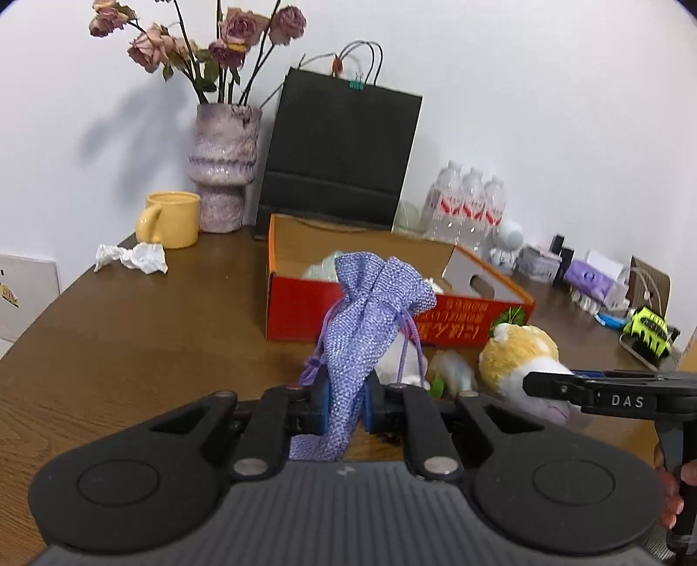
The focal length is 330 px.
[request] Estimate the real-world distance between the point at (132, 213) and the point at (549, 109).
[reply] 1094 mm
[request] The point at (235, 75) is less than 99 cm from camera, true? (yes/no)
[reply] Yes
